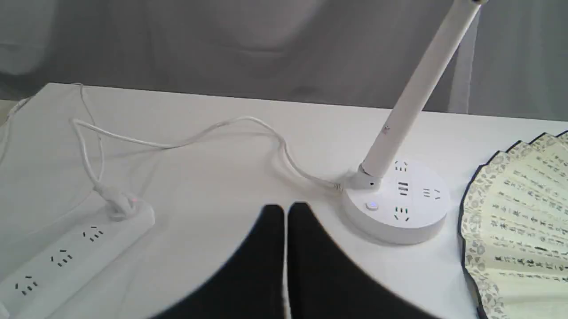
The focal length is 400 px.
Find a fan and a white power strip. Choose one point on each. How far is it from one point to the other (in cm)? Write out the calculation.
Fan: pixel (513, 208), depth: about 56.9 cm
White power strip: pixel (36, 289), depth: about 42.9 cm
Offset across the image: about 59.3 cm
Depth offset = 56.9 - 42.9 = 14.0 cm
Distance = sqrt(offset across the image^2 + depth offset^2) = sqrt(59.3^2 + 14.0^2) = 60.9 cm
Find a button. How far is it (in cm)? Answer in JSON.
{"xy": [371, 205], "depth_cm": 53.4}
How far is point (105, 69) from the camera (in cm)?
168.7
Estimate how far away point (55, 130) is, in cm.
71.6
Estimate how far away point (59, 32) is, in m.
1.616
